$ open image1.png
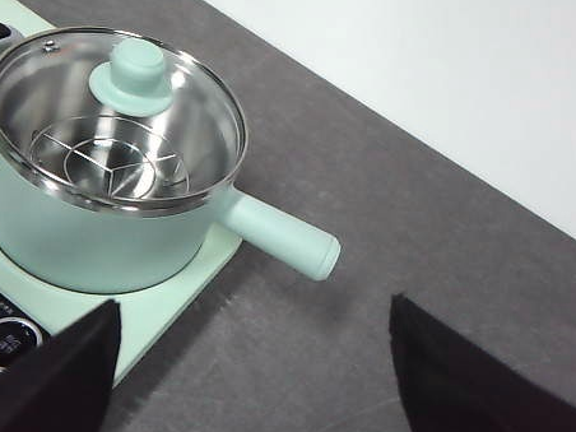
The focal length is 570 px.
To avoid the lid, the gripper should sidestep right.
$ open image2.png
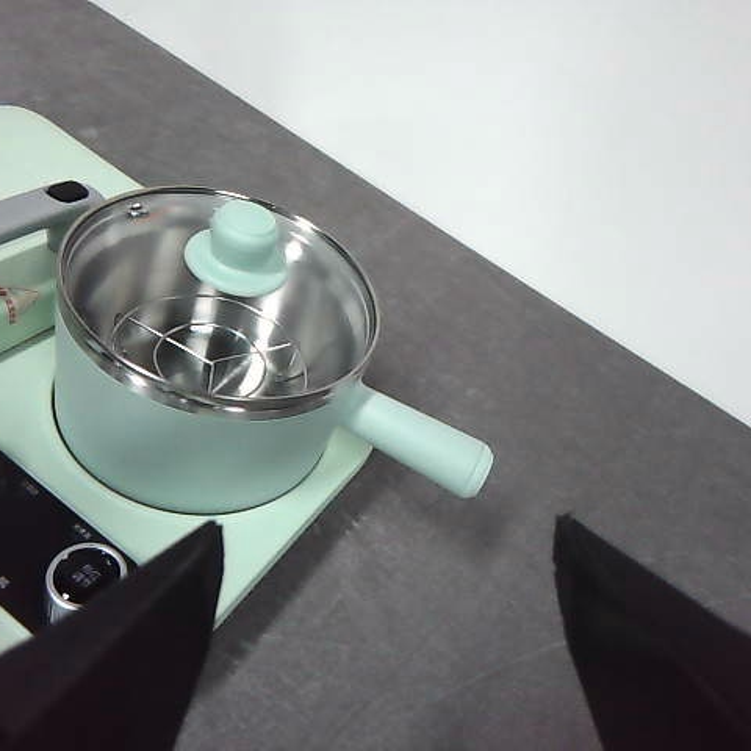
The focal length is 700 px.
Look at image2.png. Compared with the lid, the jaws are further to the right in the image.
